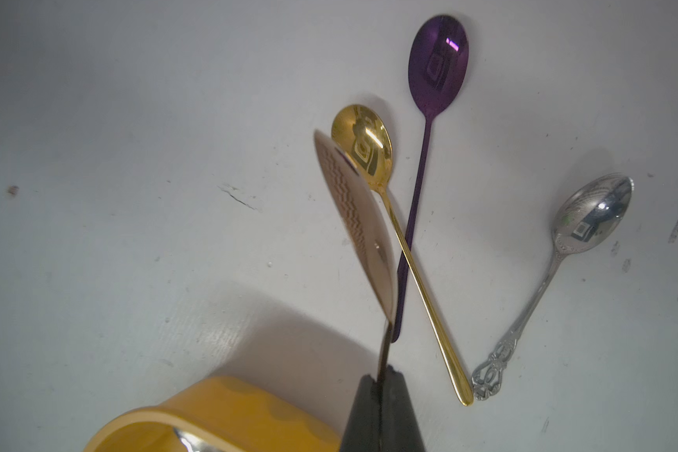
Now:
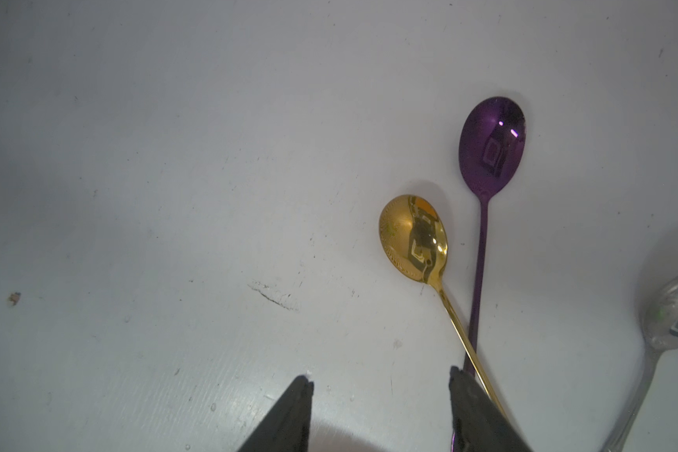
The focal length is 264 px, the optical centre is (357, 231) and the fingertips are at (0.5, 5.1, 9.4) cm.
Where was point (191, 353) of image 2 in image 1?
[169, 244]
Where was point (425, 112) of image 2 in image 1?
[381, 31]
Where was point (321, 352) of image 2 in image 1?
[281, 246]
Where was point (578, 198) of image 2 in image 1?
[513, 119]
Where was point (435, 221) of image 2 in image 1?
[379, 125]
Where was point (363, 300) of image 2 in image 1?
[318, 203]
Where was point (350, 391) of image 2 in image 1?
[304, 279]
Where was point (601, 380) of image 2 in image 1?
[512, 278]
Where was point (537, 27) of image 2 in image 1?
out of view
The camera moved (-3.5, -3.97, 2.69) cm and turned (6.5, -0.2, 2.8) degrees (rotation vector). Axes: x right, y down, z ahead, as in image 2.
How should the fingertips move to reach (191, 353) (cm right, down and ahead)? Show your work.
Same point in image 1: (169, 244)
Lens distortion: small, but non-square pixels can throw off triangulation
Depth ~ 19.0 cm
Right of the camera ~ -12.0 cm
Down from the camera ~ 8.2 cm
Offset = (right, down, depth) - fingertips = (-12.0, 8.2, 19.0) - (0.5, 5.1, 9.4) = (-12.5, 3.1, 9.6) cm
Would the fingertips close on that exact spot? no
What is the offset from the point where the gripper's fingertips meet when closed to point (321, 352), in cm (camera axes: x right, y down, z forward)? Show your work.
Same point in image 1: (281, 246)
Lens distortion: small, but non-square pixels can throw off triangulation
Depth ~ 18.1 cm
Right of the camera ~ -2.5 cm
Down from the camera ~ 7.8 cm
Offset = (right, down, depth) - fingertips = (-2.5, 7.8, 18.1) - (0.5, 5.1, 9.4) = (-3.0, 2.7, 8.7) cm
Would the fingertips close on that exact spot? no
